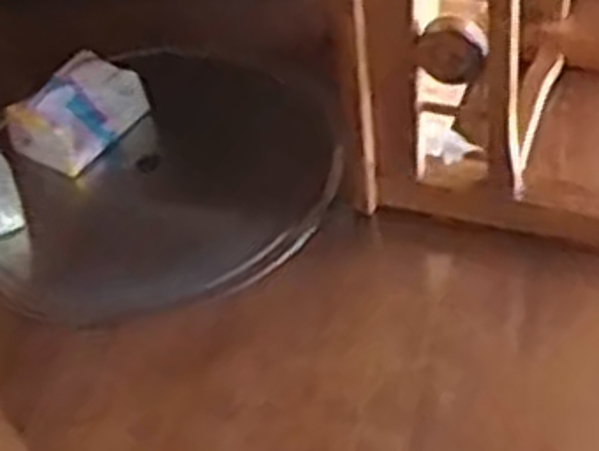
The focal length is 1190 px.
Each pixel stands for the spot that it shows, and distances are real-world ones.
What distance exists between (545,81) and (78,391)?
0.544 m

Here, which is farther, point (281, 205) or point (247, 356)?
point (281, 205)

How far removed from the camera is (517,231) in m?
1.080

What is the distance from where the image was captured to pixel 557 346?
1002 millimetres

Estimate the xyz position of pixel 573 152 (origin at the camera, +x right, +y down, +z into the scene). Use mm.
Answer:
(287, -76, 1227)

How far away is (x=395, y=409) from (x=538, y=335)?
150 millimetres

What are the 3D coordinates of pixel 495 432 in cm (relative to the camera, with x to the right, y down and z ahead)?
(15.4, 16.1, 93.1)

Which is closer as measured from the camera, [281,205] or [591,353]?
[591,353]

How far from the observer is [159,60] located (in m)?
1.297

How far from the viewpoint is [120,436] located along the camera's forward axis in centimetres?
99.7

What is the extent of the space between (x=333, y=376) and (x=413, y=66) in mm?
269

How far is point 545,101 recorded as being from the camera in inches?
46.63

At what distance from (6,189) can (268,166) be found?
0.908 ft

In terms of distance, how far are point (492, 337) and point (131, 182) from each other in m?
0.422

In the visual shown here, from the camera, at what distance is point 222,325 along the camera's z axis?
1.050 meters

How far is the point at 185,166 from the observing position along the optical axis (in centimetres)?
127.8

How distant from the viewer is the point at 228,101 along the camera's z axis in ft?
4.214

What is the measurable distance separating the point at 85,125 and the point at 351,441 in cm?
44.9

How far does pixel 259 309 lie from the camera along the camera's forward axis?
1.059m

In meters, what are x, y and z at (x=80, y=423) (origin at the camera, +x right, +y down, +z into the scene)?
(-0.181, 0.163, 1.013)
